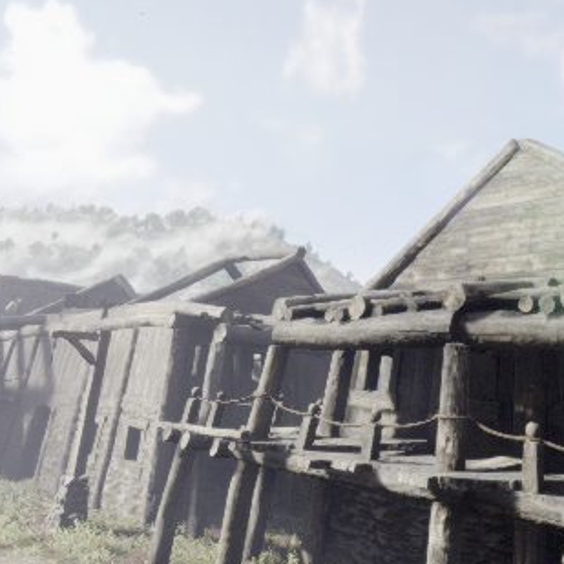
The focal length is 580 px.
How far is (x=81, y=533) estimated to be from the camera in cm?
1547

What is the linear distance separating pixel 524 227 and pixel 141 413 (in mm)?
12917

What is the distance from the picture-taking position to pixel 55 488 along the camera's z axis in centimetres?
2129

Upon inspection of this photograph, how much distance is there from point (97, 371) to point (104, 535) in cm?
390

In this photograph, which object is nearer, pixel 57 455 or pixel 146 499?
pixel 146 499

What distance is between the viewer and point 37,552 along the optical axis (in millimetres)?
14750

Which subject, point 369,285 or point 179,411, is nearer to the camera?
point 369,285

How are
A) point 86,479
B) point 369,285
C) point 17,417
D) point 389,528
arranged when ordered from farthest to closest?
point 17,417 > point 86,479 > point 369,285 > point 389,528

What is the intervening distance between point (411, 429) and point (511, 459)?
8.34 ft

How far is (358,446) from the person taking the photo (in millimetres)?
10921

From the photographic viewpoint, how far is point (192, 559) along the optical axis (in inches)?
584

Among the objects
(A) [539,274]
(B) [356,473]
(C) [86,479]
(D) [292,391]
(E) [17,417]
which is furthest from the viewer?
(E) [17,417]

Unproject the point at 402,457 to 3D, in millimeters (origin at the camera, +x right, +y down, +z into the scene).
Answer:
(2131, 2886, 10463)

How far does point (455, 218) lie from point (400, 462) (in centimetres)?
534

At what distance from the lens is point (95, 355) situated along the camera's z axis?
57.0ft

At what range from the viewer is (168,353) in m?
18.8

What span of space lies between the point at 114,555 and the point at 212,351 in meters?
5.02

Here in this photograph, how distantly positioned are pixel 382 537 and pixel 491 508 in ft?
14.1

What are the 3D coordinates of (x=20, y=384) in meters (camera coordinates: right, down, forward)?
(-9.82, 3.62, 25.72)

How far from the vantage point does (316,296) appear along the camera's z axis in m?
13.1

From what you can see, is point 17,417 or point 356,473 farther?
point 17,417

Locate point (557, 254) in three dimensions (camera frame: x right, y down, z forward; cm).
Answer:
(517, -49, 1039)

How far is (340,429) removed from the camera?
13332mm
